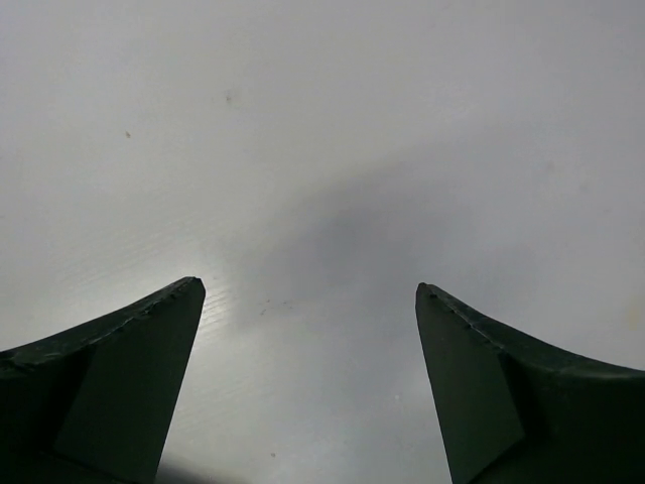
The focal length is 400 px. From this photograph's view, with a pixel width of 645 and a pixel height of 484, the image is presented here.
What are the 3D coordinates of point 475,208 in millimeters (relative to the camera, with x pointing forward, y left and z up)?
(335, -130, 32)

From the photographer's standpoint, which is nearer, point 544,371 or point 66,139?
point 544,371

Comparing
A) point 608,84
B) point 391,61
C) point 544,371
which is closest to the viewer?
point 544,371

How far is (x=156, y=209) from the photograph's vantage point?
304 millimetres

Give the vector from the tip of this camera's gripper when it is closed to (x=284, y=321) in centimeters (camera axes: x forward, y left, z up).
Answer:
(16.2, 2.4, -4.3)

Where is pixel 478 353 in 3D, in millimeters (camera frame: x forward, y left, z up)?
(91, -36, -25)

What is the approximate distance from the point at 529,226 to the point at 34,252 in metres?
0.397

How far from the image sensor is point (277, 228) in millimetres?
314

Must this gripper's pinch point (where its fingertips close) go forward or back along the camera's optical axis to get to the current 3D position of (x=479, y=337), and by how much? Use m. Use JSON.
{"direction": "back", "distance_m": 0.058}

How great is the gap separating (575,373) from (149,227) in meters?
0.298

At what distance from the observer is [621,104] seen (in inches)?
14.07

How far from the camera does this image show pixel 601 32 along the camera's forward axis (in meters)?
0.359

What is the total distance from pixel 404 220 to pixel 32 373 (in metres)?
0.290

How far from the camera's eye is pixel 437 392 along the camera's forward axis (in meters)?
0.123

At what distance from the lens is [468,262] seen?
0.332 m

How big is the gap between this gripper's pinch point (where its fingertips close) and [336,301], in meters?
0.171

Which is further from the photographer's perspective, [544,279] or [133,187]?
[544,279]

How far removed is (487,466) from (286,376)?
0.239 meters

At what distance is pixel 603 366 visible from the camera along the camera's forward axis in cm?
7.3

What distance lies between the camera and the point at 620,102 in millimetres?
357

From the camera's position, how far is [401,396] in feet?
1.049

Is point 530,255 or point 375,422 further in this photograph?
point 530,255

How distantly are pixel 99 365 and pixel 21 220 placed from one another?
0.908ft

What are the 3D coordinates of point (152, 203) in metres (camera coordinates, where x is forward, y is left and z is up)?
(0.304, 0.131, 0.033)

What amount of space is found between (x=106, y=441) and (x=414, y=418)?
281 millimetres

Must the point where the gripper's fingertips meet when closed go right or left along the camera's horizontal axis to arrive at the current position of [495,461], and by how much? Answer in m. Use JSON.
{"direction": "right", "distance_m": 0.042}

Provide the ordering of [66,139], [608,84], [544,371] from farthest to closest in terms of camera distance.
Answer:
1. [608,84]
2. [66,139]
3. [544,371]
